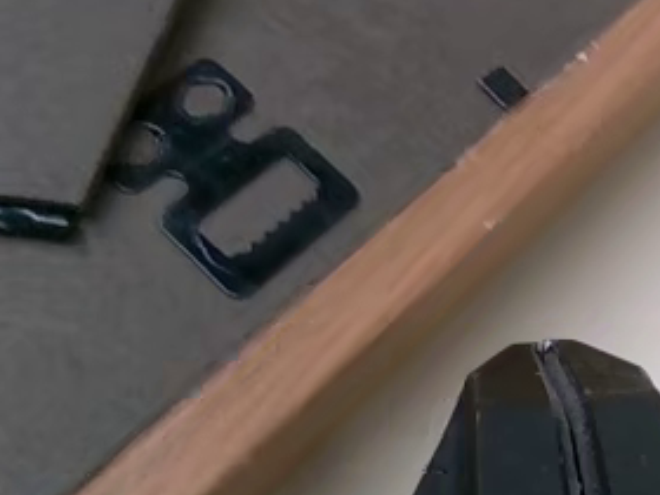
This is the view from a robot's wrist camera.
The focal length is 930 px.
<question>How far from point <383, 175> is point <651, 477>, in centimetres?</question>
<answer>Around 6.2 centimetres, point to point.</answer>
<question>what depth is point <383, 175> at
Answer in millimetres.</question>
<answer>Approximately 119 millimetres.</answer>
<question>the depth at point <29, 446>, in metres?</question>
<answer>It's roughly 0.102 metres from the lens.</answer>
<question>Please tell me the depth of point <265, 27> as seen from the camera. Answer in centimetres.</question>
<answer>13.2 centimetres or so.</answer>
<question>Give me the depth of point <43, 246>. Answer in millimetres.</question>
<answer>Close to 115 millimetres.</answer>
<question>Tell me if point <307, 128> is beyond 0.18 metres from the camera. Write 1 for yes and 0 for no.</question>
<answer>0</answer>
